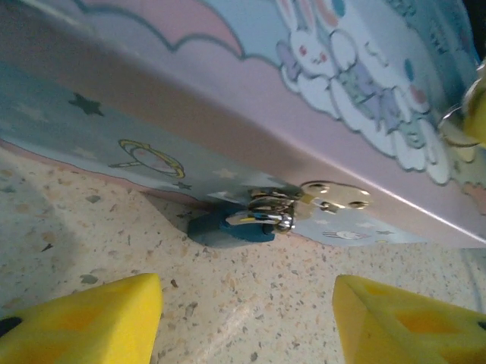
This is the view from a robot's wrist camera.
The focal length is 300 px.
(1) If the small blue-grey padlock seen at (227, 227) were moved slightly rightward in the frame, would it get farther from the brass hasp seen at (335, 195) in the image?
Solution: no
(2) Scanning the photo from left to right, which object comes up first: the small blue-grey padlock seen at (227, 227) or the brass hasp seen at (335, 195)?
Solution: the small blue-grey padlock
